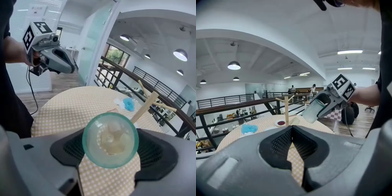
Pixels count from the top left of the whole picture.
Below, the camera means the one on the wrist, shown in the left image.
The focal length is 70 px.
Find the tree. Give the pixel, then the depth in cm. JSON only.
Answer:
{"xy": [147, 104], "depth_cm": 17.9}

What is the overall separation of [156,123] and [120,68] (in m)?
1.09

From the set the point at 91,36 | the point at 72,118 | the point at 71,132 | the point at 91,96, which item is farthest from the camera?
the point at 91,36

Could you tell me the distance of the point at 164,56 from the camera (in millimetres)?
3411

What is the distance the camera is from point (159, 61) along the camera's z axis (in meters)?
3.88

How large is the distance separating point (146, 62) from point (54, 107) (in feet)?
24.38

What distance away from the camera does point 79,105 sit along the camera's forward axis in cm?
51.5

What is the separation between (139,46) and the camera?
130.24 inches

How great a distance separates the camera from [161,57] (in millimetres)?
3614

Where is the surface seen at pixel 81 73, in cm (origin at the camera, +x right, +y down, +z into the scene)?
(-57.2, -80.9, 228.5)

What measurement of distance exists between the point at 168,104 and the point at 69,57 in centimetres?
99.8

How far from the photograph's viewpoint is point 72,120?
409 millimetres

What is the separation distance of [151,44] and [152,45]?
0.590ft

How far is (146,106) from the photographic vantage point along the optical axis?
0.594 ft

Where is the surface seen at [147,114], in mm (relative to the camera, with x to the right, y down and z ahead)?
(527, 192, 616)

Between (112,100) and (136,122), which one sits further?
(112,100)

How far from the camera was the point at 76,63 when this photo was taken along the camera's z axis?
3.55 metres

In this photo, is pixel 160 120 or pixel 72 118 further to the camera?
pixel 160 120
